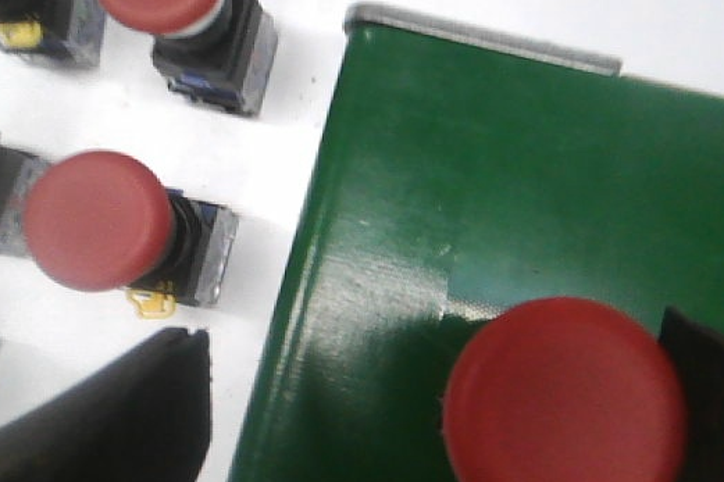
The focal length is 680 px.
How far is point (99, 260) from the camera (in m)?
0.181
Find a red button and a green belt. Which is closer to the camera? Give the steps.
Red button: at (566, 420), depth ≈ 10.0 cm
Green belt: at (544, 188), depth ≈ 18.9 cm
Comparison: 10.0 < 18.9
Answer: red button
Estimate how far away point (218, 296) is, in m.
0.253
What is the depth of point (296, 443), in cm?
17.7
